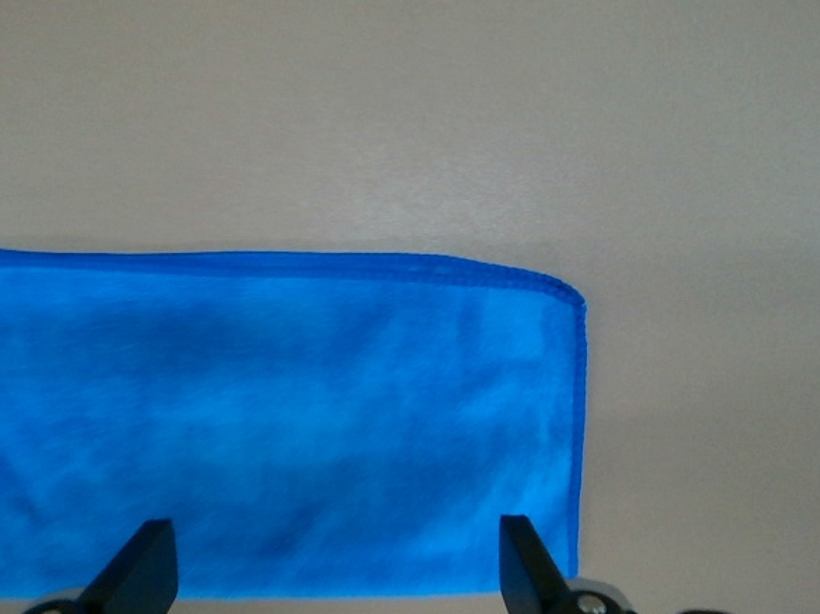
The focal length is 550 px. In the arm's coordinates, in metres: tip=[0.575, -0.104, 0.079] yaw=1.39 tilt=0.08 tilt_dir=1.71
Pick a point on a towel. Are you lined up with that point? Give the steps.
Towel: at (334, 418)
Spot straight below the gripper: (335, 450)
Error right in the picture ≈ 0.000 m
Error up in the picture ≈ 0.015 m
Picture right, in the arm's axes = (cos(yaw), sin(yaw)) = (cos(1.39), sin(1.39)) = (0.180, 0.984)
Picture up, in the arm's axes = (-sin(yaw), cos(yaw)) = (-0.984, 0.180)
Move = error right · picture right + error up · picture up = 0.000 · (0.180, 0.984) + 0.015 · (-0.984, 0.180) = (-0.015, 0.003) m
New position = tip + move = (0.575, -0.104) + (-0.015, 0.003) = (0.560, -0.101) m
Length of the move = √((-0.015)² + 0.003²) = 0.015 m
Lined up (within 0.02 m)? 0.015 < 0.02, so yes
